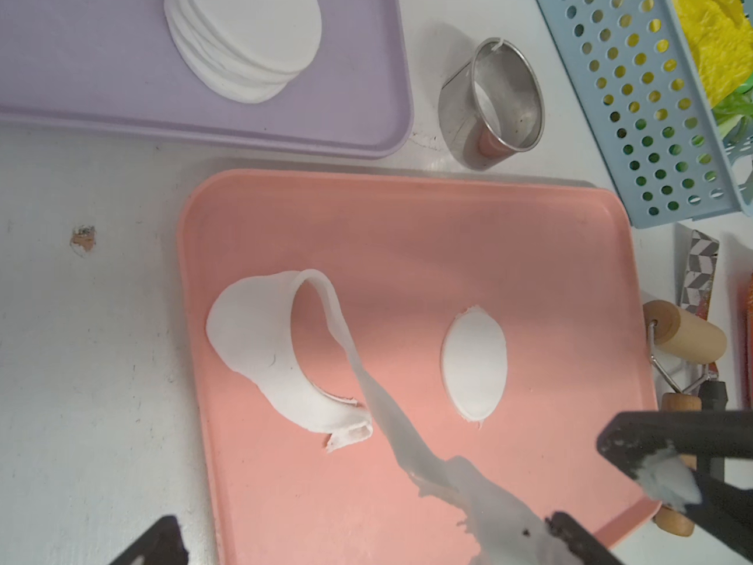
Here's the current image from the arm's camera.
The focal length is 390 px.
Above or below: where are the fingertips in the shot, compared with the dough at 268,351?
Below.
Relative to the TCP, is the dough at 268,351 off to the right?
No.
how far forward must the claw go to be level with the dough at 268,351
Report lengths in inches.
4.4in.
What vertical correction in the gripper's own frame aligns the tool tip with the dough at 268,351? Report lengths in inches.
1.3in down.
